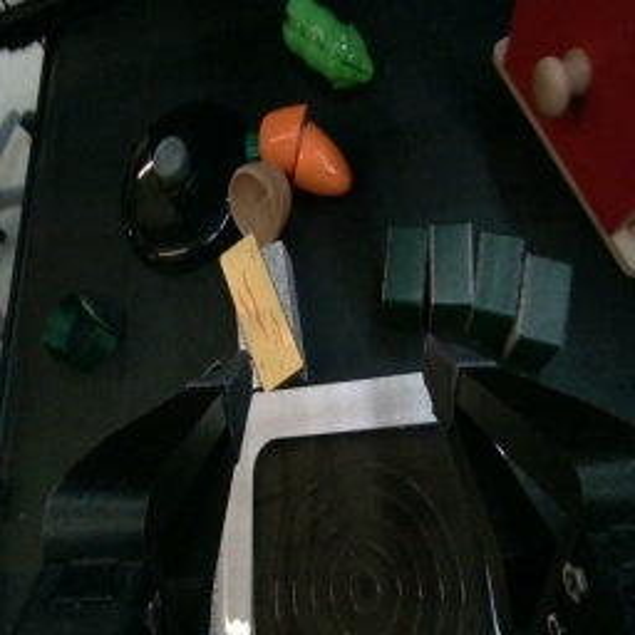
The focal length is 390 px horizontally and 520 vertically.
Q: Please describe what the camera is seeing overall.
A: Two black gripper fingers reach in over a dark surface scattered with toy-like items. Between them is a pale-rimmed object with a dark panel marked by rings, and beyond it are colourful pieces such as an orange toy, a bright green toy and a row of dark green blocks. A red panel with a wooden knob is in the upper right corner.
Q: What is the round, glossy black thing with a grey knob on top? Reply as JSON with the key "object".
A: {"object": "pot lid"}
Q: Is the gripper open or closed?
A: The gripper is open.
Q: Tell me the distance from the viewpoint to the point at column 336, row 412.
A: about 9.6 inches
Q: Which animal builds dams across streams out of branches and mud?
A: The beaver
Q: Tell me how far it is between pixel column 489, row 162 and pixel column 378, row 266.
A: about 4.1 inches
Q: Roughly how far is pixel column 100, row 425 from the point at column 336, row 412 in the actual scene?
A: about 7.3 inches
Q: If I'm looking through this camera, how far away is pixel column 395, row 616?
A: about 8.2 inches
